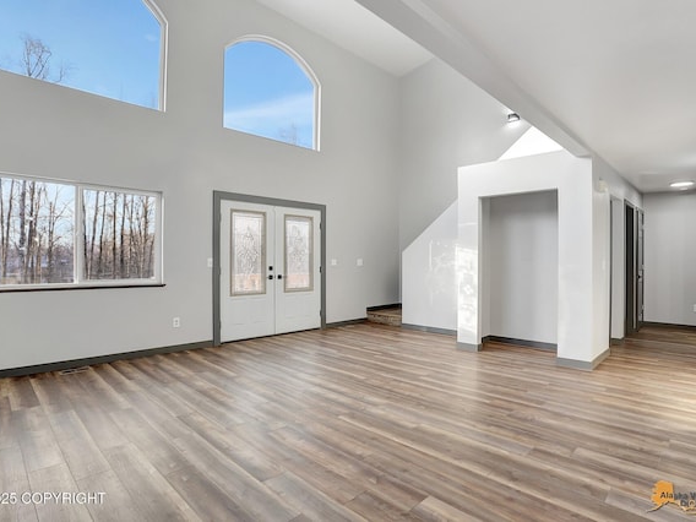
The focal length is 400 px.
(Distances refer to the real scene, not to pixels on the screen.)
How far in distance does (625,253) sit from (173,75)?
7.07 m

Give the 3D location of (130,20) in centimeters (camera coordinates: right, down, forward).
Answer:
(-278, -309, 524)

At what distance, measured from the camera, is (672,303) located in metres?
7.04

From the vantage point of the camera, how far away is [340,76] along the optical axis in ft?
25.3

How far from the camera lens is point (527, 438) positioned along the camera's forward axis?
2701 millimetres

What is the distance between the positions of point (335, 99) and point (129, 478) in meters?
6.89

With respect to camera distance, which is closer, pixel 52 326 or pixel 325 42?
pixel 52 326

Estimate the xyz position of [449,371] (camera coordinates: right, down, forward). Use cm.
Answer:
(113, 123, 438)

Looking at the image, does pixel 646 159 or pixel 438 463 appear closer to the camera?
pixel 438 463

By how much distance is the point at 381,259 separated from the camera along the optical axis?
844cm

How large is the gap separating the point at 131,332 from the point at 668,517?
5.36m

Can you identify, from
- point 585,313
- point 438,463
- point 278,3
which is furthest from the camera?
point 278,3

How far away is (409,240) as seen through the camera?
8.77 meters

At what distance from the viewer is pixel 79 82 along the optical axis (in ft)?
15.8

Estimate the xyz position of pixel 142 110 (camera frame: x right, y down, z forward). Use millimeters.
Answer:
(-2596, -1905, 5173)

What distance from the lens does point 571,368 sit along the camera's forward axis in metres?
4.43

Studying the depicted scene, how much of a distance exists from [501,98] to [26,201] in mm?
4983

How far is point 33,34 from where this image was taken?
15.0 feet

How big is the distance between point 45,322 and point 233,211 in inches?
105

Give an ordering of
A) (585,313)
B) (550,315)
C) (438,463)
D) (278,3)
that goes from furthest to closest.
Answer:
(278,3), (550,315), (585,313), (438,463)

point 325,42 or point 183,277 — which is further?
point 325,42

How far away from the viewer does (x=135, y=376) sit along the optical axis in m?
4.31

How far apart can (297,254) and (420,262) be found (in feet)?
7.05
